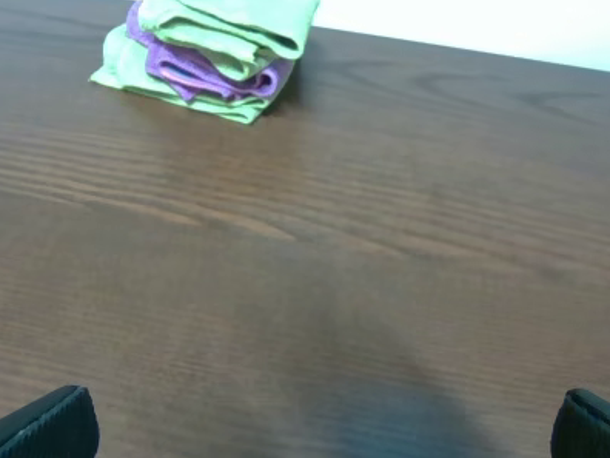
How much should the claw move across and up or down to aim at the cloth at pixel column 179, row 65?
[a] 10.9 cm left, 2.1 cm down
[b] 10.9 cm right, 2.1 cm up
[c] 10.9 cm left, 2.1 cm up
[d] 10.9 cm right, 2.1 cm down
[c]
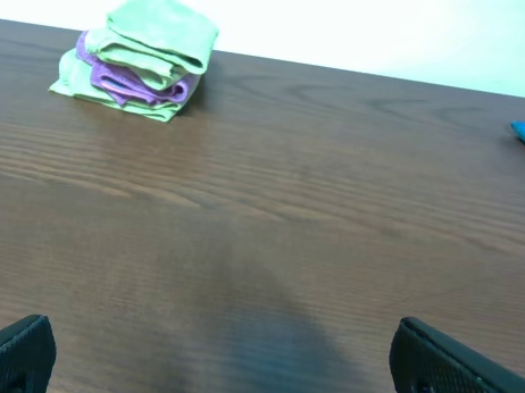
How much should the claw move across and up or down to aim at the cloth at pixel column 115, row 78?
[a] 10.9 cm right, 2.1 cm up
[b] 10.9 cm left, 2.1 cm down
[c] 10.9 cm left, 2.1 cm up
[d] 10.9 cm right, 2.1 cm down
[c]
